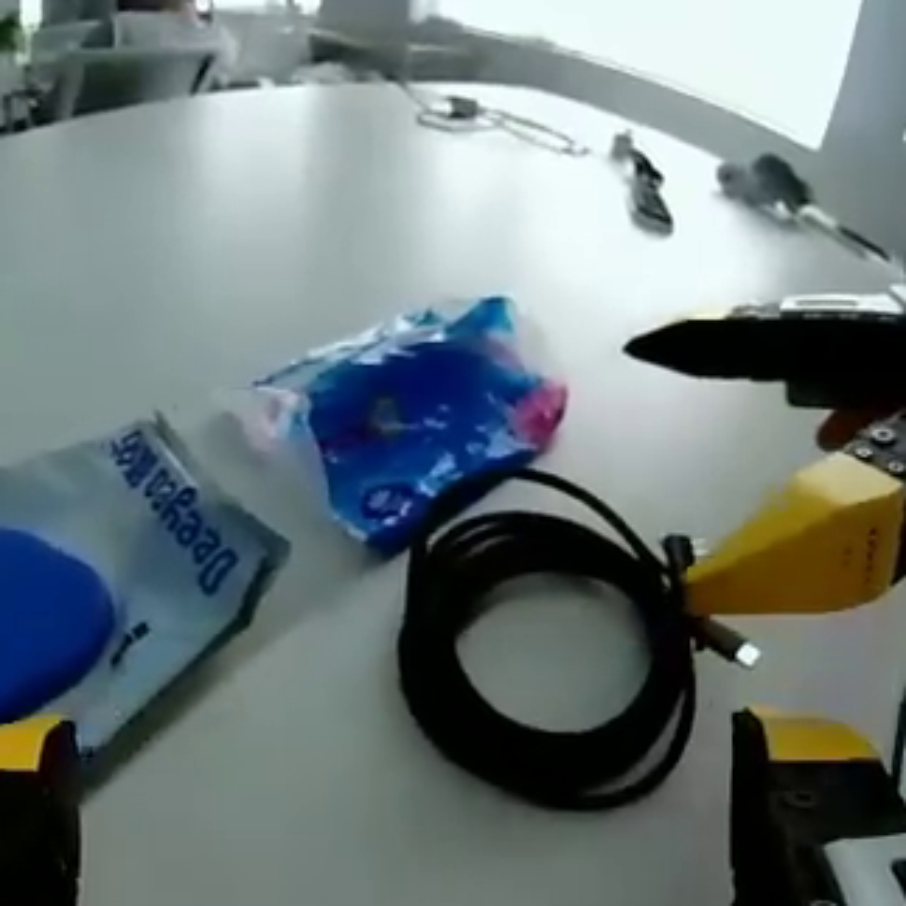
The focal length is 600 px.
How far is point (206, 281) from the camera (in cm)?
34.6
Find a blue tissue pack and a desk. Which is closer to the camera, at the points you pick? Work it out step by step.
Blue tissue pack: at (413, 413), depth ~ 25.2 cm
Desk: at (49, 203), depth ~ 44.6 cm
Compare the depths: 25.2 < 44.6
Closer: blue tissue pack
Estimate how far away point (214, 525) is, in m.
0.183
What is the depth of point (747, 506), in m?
0.254
